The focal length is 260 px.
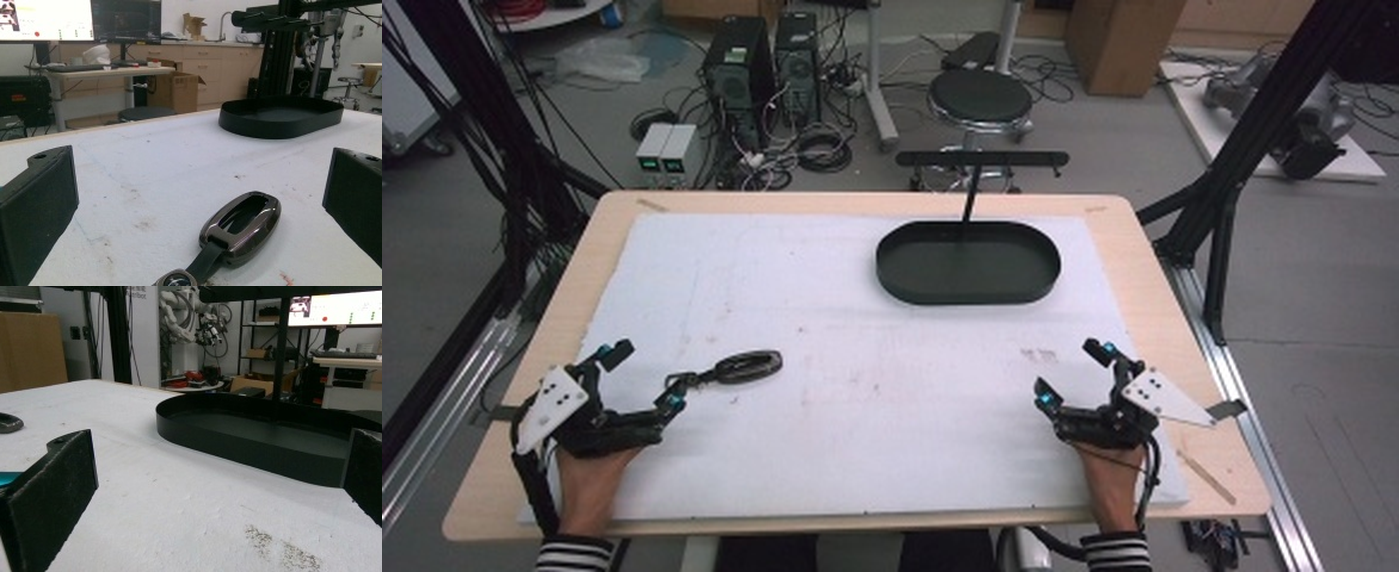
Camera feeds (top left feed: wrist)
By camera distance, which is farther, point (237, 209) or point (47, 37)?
point (47, 37)

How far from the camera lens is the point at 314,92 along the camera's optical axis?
11.528 ft

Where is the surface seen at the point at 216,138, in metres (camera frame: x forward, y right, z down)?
(0.412, 0.040, -0.007)

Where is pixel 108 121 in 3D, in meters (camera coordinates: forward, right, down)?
(2.110, -0.680, -0.183)

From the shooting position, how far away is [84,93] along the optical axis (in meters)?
1.875

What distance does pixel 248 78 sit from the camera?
11.550ft

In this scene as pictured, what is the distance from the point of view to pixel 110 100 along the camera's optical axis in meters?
2.015

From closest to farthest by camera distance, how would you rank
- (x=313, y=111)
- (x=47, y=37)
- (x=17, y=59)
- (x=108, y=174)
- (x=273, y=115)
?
(x=108, y=174) < (x=273, y=115) < (x=313, y=111) < (x=47, y=37) < (x=17, y=59)

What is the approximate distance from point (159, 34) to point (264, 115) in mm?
1724

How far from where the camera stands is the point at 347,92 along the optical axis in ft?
13.168

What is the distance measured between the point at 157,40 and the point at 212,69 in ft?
3.859

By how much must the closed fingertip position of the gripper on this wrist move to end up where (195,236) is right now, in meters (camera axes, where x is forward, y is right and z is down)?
(0.083, 0.001, 0.064)

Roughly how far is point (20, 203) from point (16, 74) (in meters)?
3.036

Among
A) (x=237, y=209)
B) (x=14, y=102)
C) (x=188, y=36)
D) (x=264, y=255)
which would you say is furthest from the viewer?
(x=188, y=36)

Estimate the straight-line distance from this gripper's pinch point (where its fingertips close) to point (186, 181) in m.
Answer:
0.167

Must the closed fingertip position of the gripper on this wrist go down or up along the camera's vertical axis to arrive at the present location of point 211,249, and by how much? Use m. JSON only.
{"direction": "down", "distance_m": 0.060}

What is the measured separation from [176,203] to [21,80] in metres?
2.550

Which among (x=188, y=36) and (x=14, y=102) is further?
(x=188, y=36)

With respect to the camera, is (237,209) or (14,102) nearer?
(237,209)

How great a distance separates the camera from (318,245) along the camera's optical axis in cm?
19.5

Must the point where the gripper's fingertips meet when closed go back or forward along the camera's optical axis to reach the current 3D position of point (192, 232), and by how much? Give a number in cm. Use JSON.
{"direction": "forward", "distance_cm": 8.7}

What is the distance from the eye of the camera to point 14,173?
0.276 meters

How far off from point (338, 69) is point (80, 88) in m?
3.747

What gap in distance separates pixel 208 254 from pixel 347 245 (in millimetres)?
111

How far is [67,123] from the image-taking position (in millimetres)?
1977

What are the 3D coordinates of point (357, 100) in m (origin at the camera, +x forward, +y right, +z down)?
(3.863, 2.388, -0.610)

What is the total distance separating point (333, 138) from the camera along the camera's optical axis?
436mm
